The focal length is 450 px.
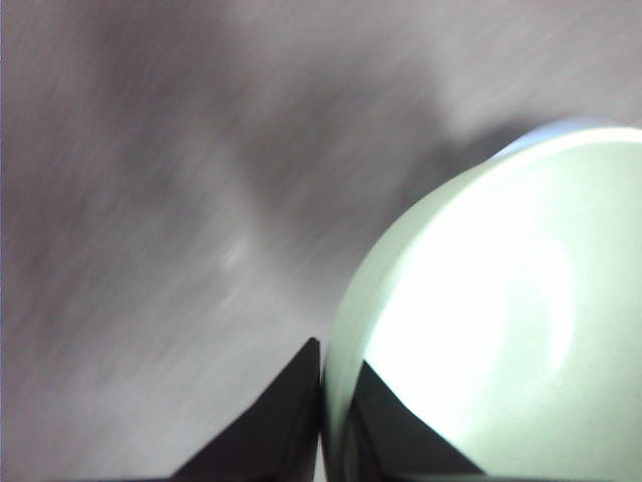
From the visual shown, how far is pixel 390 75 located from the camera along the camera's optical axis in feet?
0.93

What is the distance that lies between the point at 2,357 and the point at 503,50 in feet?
1.12

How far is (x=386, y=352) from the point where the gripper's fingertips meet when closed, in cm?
2.4

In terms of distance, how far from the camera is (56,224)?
0.749ft

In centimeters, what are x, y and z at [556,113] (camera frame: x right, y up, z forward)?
(15.7, 8.8, 31.7)

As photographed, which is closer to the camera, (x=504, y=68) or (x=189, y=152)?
(x=189, y=152)

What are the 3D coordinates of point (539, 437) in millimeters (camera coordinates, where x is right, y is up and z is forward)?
(69, -64, 150)

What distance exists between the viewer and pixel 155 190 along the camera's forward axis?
24.2 cm

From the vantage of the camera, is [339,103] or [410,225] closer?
[410,225]

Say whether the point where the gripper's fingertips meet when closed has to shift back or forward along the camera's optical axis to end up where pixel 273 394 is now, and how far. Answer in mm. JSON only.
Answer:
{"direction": "back", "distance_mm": 32}

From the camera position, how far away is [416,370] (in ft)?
0.47

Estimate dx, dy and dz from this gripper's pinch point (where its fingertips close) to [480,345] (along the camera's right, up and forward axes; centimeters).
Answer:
(5.0, -0.6, 3.1)

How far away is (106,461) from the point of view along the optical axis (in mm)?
230

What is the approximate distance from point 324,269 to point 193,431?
0.11 meters

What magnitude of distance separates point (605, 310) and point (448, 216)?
9.7 centimetres

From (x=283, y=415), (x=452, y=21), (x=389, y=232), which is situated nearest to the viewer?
(x=283, y=415)

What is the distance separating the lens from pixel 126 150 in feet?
0.78

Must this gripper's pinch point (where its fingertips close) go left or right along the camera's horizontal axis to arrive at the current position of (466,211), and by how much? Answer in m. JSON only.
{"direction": "right", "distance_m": 0.041}

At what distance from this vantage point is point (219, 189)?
0.25 meters

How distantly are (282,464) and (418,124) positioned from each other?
0.25 metres

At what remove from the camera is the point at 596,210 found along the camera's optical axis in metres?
0.14

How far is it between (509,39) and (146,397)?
1.025ft

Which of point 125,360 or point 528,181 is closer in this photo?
point 528,181

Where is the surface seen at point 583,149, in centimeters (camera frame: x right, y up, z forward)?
(6.3, 2.3, 11.3)

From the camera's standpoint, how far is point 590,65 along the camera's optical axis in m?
0.33

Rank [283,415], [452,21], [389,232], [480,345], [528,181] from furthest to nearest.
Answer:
[452,21], [480,345], [528,181], [389,232], [283,415]

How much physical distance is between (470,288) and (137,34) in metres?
0.21
